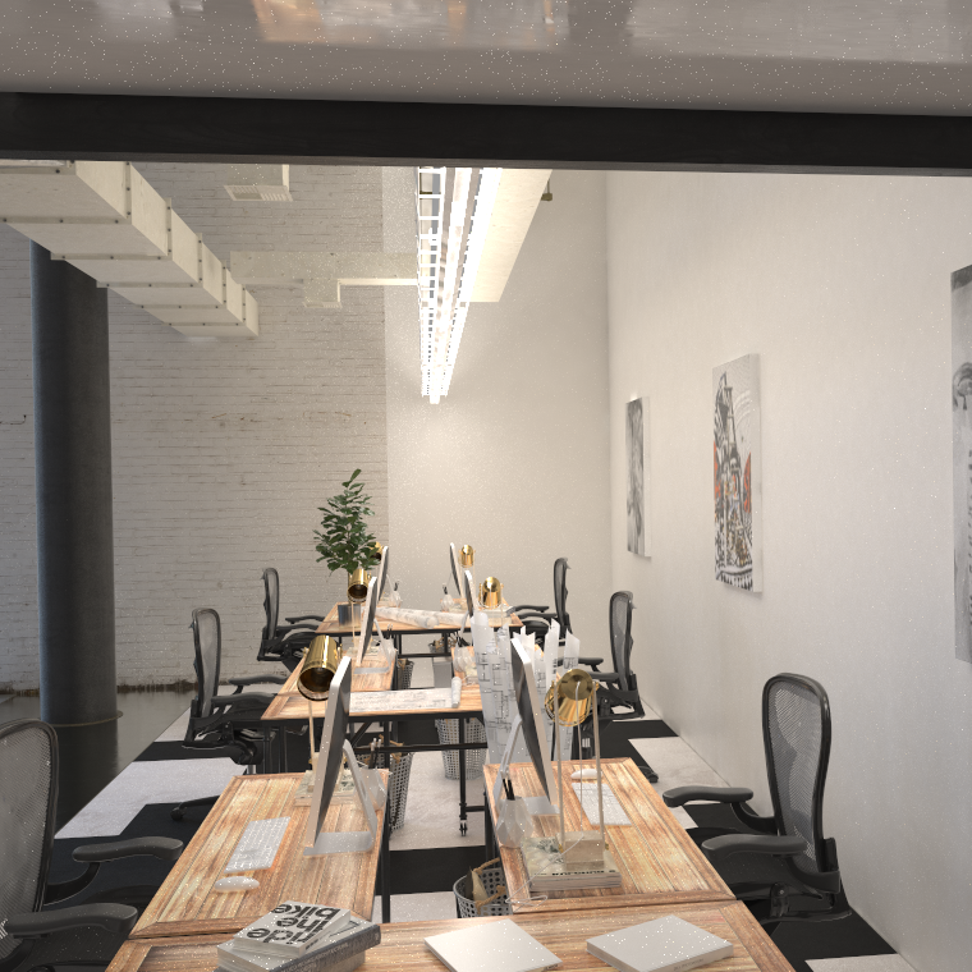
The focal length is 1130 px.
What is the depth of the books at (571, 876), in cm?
288.2
